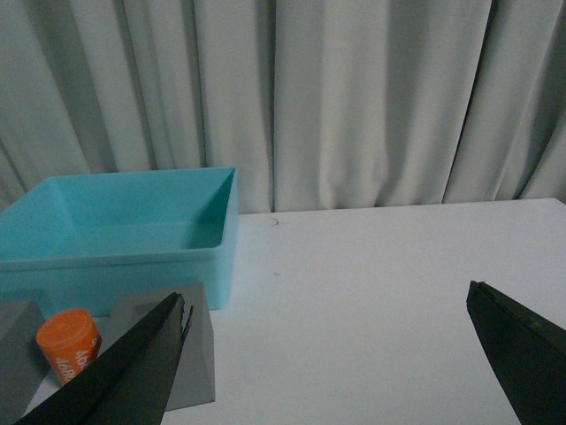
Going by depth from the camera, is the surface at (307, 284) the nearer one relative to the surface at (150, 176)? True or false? true
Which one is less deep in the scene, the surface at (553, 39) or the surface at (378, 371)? surface at (378, 371)
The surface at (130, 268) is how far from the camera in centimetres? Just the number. 40.3
